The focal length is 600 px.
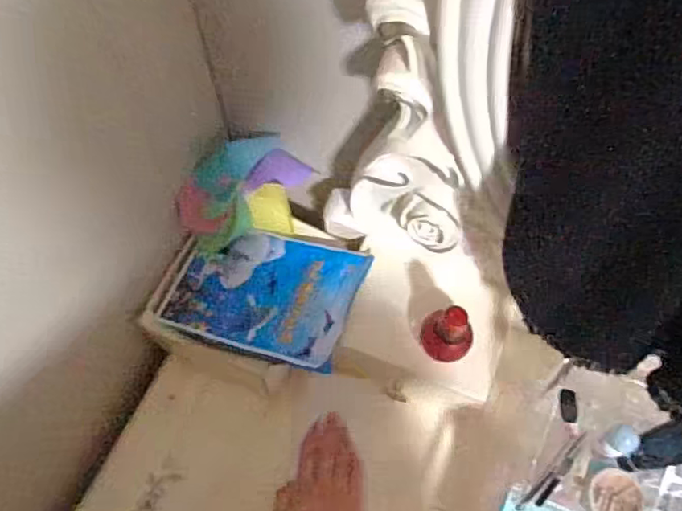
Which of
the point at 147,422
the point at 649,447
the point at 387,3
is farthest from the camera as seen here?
the point at 147,422

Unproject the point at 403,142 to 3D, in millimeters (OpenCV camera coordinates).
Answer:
(51, -92, 486)

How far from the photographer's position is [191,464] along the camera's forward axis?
642 millimetres

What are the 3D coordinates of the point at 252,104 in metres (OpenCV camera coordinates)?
(-0.090, -0.156, 0.630)

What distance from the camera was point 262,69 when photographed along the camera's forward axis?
606mm

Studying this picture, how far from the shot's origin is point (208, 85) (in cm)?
60.1

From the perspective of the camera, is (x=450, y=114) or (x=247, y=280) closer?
(x=450, y=114)

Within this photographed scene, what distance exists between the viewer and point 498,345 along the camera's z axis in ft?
1.979

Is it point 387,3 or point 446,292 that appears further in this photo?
point 446,292

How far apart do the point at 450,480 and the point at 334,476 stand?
128 mm

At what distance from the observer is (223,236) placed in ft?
2.222

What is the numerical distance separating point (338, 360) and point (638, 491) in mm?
308

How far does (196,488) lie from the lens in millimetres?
638

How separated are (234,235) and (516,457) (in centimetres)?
39.6

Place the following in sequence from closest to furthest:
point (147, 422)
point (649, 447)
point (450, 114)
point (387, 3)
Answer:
point (387, 3), point (450, 114), point (649, 447), point (147, 422)

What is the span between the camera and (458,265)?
0.625 m

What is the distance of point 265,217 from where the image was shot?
0.673m

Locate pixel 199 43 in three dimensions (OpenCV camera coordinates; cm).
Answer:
(-13.2, -19.7, 57.3)

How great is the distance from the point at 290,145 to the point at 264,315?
0.189 m

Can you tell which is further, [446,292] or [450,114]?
[446,292]

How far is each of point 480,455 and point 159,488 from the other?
341 mm

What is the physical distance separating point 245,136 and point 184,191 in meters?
0.086

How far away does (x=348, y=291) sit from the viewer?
0.612 metres
